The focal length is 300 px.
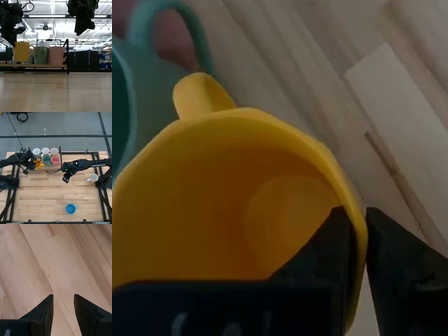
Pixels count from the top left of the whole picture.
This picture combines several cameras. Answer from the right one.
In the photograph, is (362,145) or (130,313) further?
(362,145)

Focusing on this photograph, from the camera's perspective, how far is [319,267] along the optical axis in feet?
0.209

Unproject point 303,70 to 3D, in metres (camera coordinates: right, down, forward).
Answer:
(0.021, -0.083, 0.258)

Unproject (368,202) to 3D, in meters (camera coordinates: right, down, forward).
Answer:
(0.070, 0.028, 0.232)

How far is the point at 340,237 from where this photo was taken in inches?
3.07

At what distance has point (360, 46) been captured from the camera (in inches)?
9.18

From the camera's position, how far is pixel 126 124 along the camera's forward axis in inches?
8.95

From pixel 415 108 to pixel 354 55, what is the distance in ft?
0.215

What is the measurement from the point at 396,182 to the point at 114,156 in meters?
0.196

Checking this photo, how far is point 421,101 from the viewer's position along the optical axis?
0.693 ft

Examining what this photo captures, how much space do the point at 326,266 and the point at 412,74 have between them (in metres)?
0.198

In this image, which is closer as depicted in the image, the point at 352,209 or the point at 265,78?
the point at 352,209

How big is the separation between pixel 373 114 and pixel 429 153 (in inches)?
2.07

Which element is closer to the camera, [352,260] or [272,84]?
[352,260]

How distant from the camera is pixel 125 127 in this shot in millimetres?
227

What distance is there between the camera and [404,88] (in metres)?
0.217

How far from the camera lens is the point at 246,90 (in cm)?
23.1

